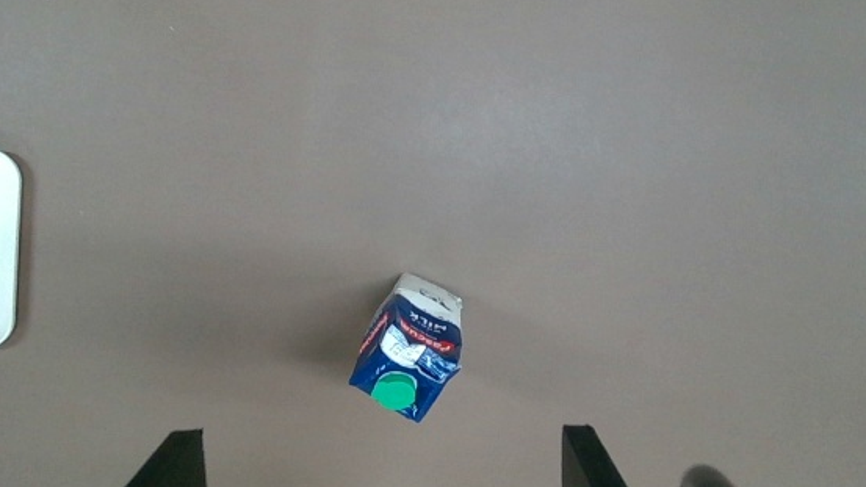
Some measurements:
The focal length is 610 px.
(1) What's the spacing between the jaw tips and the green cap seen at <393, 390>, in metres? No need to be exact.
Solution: around 0.33 m
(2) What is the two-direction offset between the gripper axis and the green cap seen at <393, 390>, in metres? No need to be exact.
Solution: 0.01 m left and 0.11 m down
